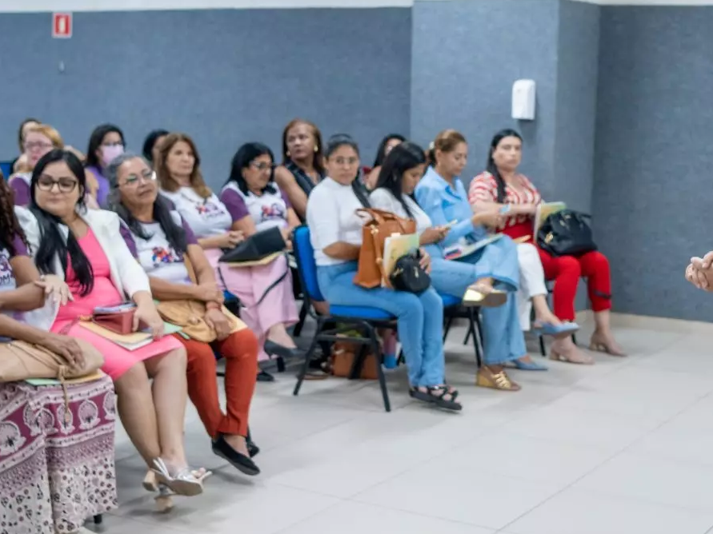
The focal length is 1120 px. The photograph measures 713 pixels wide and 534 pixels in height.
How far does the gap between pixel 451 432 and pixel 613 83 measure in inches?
125

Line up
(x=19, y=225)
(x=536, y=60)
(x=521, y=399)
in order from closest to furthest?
(x=19, y=225) → (x=521, y=399) → (x=536, y=60)

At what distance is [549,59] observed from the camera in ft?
21.1

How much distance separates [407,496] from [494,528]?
1.31ft

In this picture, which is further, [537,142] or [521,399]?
[537,142]

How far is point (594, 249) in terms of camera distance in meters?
6.20

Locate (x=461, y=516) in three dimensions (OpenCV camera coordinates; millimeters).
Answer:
(344, 818, 3647)

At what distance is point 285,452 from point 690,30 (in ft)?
12.8

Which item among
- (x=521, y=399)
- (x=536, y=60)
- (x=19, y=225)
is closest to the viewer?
(x=19, y=225)

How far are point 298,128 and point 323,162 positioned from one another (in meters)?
0.30

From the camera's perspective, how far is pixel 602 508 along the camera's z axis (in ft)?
12.3

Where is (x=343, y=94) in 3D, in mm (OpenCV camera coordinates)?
(-91, -1256, 8193)

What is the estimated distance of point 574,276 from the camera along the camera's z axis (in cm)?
604

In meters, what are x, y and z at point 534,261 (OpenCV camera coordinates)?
(0.93, -0.03, 5.82)

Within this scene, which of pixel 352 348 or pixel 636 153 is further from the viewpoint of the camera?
pixel 636 153

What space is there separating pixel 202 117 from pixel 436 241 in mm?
3868

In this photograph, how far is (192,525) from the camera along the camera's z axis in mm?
3585

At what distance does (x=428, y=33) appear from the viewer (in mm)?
6780

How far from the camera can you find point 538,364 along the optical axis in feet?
19.3

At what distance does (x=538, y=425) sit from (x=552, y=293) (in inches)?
59.6

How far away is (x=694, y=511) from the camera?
371 centimetres

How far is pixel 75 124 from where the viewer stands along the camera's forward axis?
9553 millimetres

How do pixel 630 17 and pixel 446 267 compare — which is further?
pixel 630 17
